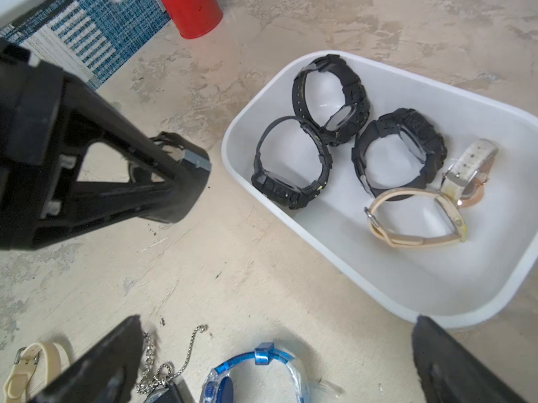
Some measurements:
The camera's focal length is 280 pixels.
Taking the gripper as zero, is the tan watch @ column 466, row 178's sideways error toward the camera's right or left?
right
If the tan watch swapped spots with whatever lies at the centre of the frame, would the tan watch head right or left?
left
